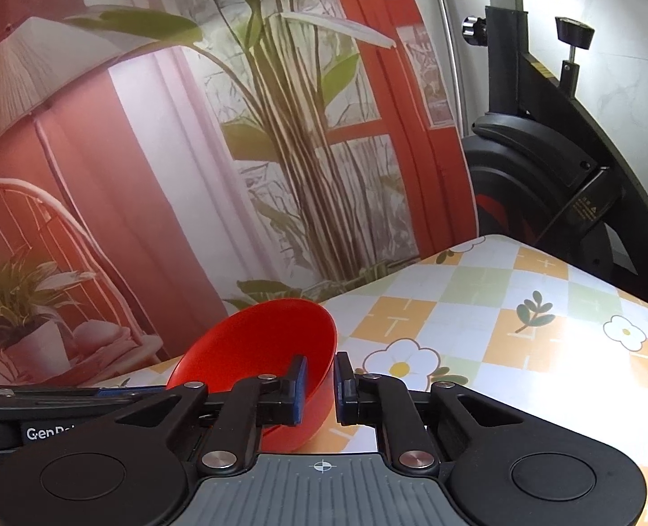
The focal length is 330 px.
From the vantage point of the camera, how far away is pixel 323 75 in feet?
1.179

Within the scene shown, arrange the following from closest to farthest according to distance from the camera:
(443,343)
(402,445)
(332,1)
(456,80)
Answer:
(402,445), (443,343), (332,1), (456,80)

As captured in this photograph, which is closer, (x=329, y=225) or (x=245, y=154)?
(x=245, y=154)

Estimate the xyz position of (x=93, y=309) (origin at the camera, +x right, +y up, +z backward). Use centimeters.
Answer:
(-33.2, -6.3, -39.7)

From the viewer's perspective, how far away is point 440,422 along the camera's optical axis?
0.259 ft

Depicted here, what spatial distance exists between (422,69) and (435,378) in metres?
0.382

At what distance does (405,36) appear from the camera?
14.12 inches

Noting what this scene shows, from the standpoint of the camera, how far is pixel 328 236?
1.478ft

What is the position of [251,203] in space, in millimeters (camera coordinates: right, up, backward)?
(-89, 74, -404)

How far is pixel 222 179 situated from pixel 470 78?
71.1cm

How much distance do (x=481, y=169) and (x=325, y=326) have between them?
0.497 m

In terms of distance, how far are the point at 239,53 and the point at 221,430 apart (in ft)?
1.279

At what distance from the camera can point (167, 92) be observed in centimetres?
31.6

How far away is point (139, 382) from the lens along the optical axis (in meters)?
0.315

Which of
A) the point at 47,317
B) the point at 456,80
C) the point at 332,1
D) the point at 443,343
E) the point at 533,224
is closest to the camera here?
the point at 443,343

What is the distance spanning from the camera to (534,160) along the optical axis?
16.31 inches

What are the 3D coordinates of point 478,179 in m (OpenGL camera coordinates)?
(0.280, 0.154, -0.550)

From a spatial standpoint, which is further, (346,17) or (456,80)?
(456,80)

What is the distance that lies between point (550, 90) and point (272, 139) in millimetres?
387

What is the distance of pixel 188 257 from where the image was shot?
0.411m

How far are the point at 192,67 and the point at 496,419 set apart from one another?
0.408m

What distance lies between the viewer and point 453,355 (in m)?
0.221

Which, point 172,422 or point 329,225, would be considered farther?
point 329,225
